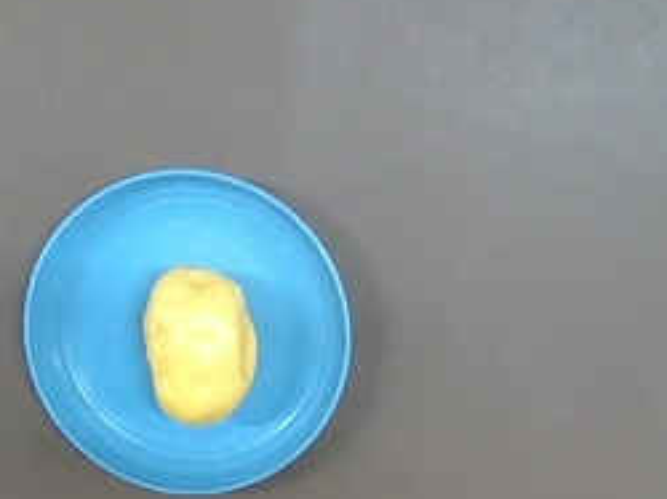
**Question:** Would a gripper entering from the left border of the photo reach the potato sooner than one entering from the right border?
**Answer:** yes

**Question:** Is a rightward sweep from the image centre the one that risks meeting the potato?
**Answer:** no

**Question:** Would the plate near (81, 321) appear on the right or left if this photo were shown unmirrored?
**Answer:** left

